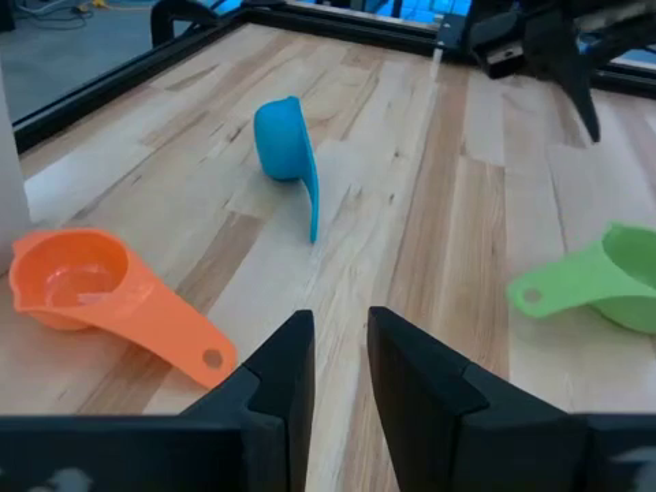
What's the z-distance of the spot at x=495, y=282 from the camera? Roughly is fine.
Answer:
31 cm
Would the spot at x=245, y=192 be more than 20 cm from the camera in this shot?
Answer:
yes
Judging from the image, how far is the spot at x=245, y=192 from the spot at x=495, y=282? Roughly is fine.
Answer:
20 cm
